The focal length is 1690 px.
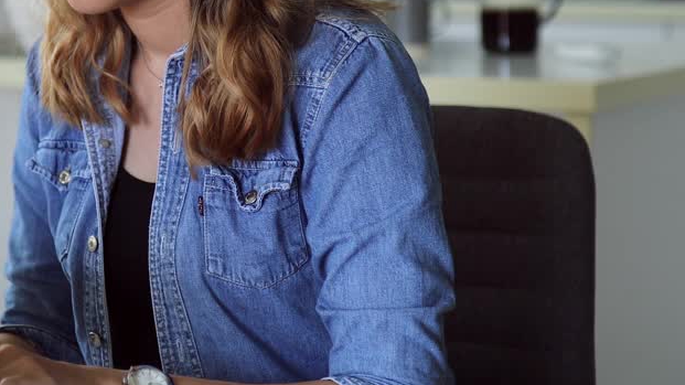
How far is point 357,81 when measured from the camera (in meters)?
1.46

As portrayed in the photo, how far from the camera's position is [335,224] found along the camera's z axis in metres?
1.43

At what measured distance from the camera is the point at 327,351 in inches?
61.0

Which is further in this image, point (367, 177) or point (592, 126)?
point (592, 126)

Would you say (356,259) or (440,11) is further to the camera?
(440,11)

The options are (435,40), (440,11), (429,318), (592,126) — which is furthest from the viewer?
(440,11)

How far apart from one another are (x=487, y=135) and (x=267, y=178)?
0.31 m

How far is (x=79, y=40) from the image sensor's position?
5.34 ft

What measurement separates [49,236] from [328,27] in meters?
0.38

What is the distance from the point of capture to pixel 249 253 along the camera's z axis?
4.93ft

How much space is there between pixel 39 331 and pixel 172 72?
0.97 feet

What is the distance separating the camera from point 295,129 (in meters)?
1.49

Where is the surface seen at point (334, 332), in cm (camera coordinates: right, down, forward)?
(-1, 12, 140)

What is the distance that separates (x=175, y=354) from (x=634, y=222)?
1.29m

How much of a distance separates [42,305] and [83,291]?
75mm

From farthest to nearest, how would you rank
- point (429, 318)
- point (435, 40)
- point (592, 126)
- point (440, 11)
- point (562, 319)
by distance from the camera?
point (440, 11), point (435, 40), point (592, 126), point (562, 319), point (429, 318)

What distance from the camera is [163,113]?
155 centimetres

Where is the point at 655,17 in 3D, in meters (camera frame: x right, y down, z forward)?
(0.81, -0.46, 4.45)

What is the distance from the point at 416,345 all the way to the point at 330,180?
0.55 feet

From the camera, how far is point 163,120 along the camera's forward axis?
1551mm

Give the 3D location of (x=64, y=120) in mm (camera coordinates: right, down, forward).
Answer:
(-269, -69, 1627)

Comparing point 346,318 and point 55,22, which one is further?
point 55,22

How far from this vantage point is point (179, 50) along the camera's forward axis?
1578 millimetres
